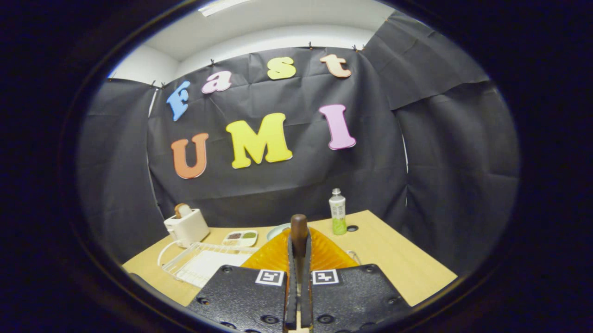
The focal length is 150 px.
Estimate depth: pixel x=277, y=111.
Maybe 0.761 m.

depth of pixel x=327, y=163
I'd estimate 0.805 m.

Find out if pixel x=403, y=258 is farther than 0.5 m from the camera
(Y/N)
N

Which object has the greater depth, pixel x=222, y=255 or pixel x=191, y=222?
Pixel x=191, y=222, I'd say.

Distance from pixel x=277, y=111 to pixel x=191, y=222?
About 0.782 m apart.

